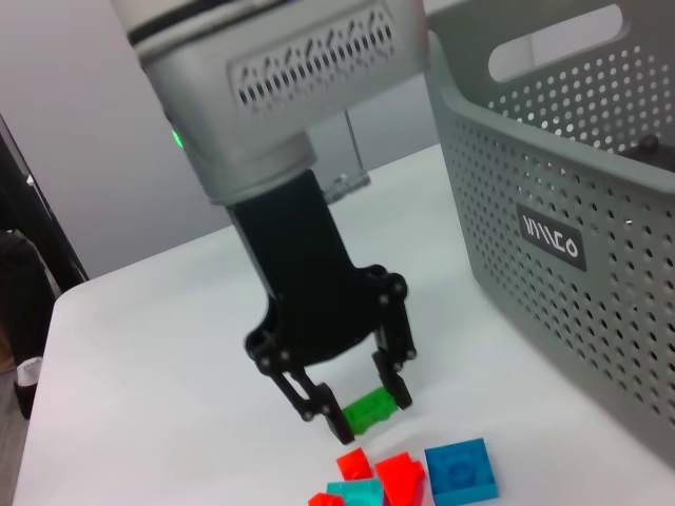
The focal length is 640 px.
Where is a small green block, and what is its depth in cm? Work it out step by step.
Location: (369, 409)
Endpoints: (349, 423), (392, 397)
Size in the image = sqrt((392 - 349)**2 + (423 - 397)**2) = 50 px
Actual size ~ 2.7 cm
Distance from the camera = focal length * actual size / size in the image = 640 * 2.7 / 50 = 34.6 cm
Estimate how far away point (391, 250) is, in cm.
55.0
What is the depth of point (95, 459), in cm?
42.4
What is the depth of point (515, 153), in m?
0.31
